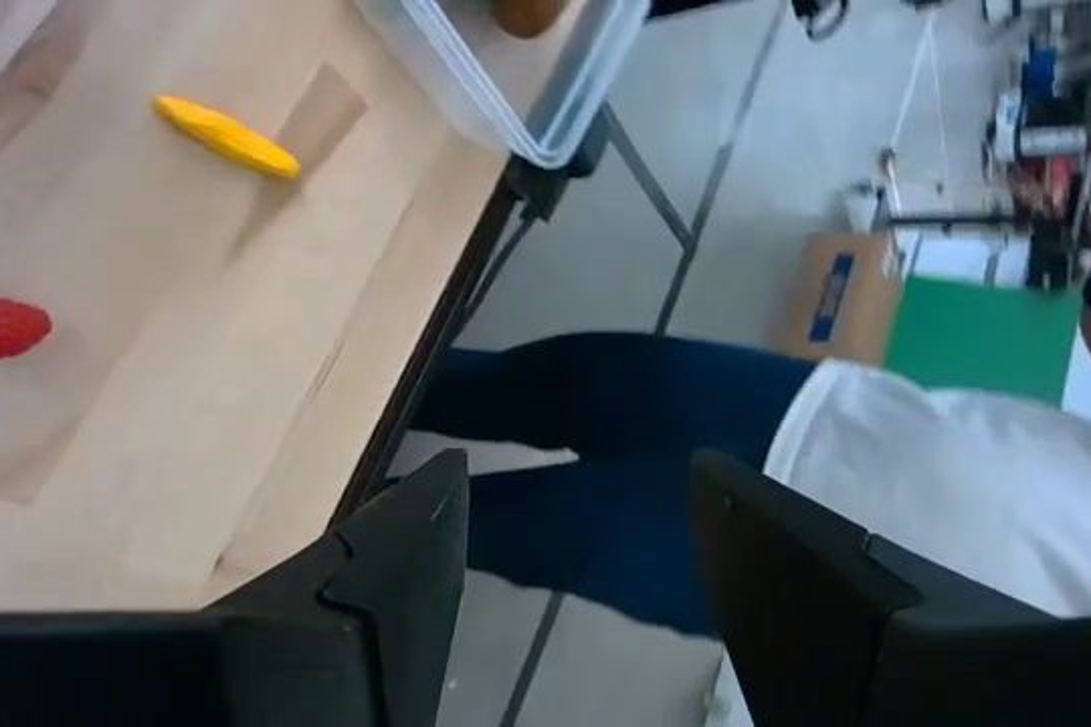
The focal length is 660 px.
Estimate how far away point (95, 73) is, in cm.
26.3
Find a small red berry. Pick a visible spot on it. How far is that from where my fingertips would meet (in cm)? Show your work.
Where the fingertips would meet: at (592, 483), depth ~ 11.0 cm
Small red berry: at (5, 326), depth ~ 24.0 cm
Forward = object depth - fingertip depth = 24.0 - 11.0 = 13.0 cm
Right of the fingertips ~ -20.6 cm
Down from the fingertips ~ -3.5 cm
Total distance = sqrt(forward**2 + right**2 + down**2) = sqrt(13.0**2 + (-20.6)**2 + (-3.5)**2) = 24.6 cm
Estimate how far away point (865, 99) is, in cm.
362.3
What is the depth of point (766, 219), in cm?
284.3
